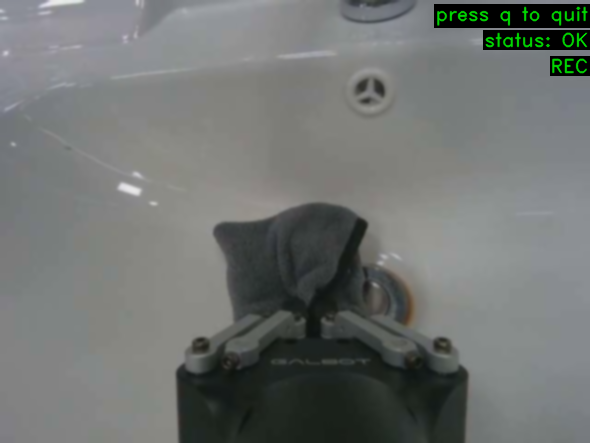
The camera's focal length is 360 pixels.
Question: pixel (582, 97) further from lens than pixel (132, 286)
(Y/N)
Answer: N.

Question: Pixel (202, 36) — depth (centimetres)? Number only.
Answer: 25.6

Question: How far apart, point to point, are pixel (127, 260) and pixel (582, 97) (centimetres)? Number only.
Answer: 30.7

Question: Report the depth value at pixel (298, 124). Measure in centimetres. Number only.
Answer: 24.0

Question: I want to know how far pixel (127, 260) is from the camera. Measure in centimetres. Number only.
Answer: 27.2

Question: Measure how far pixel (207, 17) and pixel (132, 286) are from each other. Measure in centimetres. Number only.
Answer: 21.2

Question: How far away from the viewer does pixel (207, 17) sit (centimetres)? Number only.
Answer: 27.1

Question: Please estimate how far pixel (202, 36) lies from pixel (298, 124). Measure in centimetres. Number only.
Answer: 9.8

